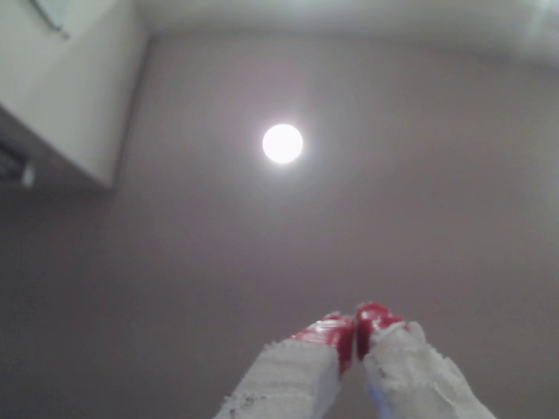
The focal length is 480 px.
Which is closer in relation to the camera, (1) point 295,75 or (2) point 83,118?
(2) point 83,118

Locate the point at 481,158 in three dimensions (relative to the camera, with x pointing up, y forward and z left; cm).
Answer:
(8.3, 70.5, -31.8)

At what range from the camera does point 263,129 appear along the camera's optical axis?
73.0cm

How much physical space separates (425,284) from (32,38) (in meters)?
0.620

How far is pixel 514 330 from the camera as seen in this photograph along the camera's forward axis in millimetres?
642

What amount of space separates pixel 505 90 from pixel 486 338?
423 millimetres

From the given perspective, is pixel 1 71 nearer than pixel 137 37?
Yes

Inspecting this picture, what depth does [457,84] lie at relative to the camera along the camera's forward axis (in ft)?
2.416

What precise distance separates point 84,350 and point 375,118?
0.594m

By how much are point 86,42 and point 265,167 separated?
0.335m

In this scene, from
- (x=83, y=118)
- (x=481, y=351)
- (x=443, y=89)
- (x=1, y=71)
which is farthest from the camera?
(x=443, y=89)

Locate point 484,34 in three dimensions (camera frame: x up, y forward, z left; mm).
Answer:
(302, 701, -342)

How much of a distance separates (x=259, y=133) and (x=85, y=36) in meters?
0.322

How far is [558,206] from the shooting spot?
2.233 feet

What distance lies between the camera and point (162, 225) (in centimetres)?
70.6

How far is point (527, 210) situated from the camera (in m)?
0.682

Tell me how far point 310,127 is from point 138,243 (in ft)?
1.045

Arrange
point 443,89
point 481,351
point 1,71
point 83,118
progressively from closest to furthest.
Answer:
point 1,71 → point 83,118 → point 481,351 → point 443,89

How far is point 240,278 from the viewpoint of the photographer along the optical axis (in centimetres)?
68.4

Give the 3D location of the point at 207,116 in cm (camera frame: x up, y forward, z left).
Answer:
(14.7, 74.0, 11.6)

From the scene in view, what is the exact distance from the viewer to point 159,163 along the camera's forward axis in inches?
28.62

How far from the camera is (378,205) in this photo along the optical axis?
2.282ft

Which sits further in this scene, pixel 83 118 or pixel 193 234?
pixel 193 234
